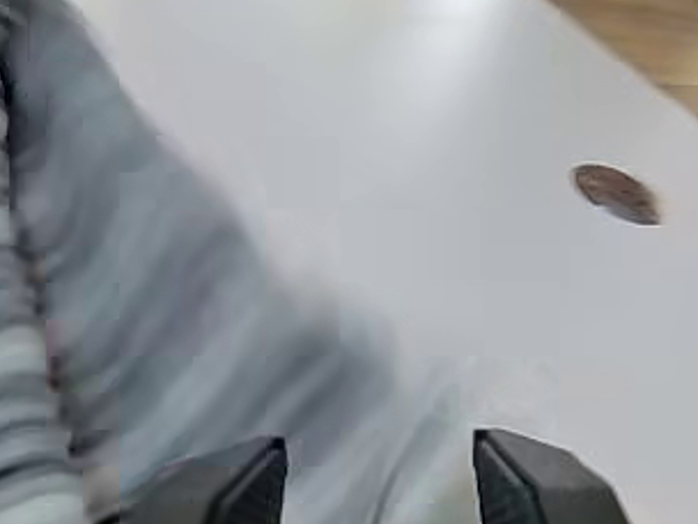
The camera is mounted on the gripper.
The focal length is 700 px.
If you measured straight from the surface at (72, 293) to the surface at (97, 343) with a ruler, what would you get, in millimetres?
19 millimetres.
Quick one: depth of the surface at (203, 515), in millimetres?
73 millimetres.
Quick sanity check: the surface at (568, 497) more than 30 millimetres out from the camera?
Yes.
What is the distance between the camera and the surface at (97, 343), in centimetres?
19.3 centimetres.
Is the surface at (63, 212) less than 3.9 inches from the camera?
No.
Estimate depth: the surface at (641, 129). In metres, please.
0.415 metres.
